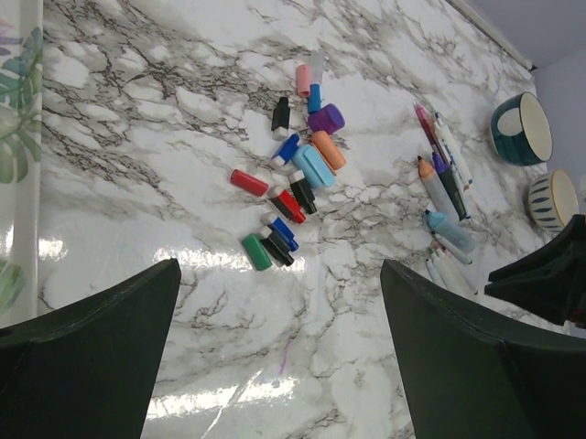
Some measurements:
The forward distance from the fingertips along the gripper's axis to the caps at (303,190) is 150 millimeters.
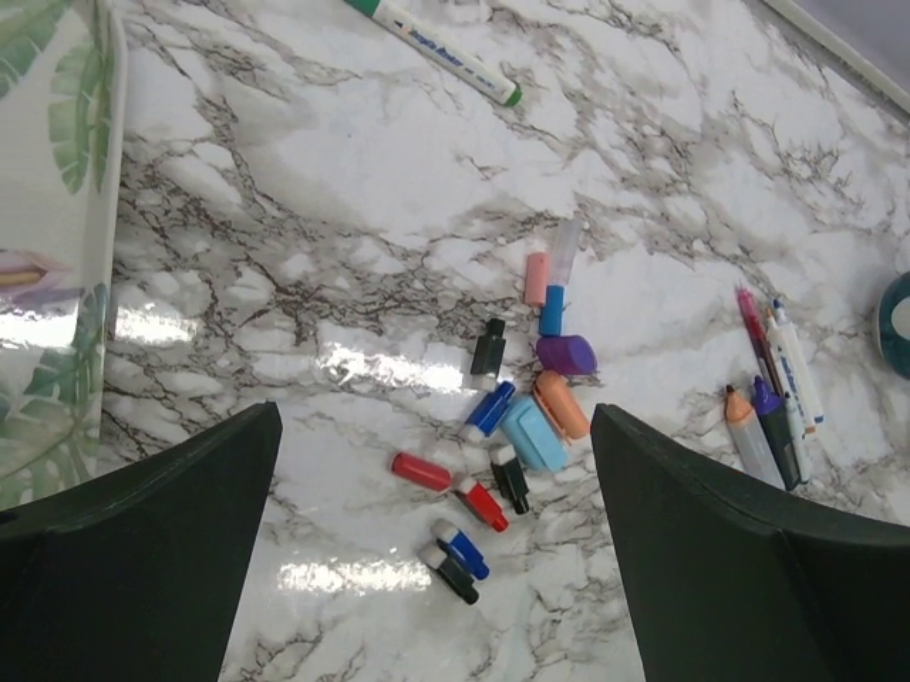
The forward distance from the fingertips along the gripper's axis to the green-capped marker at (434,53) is 240 millimeters.
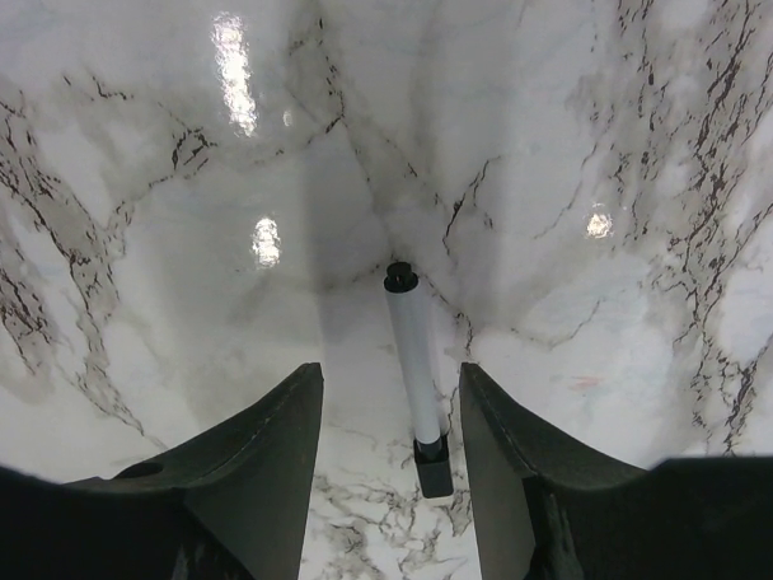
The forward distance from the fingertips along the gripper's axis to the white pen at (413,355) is 9 millimeters.
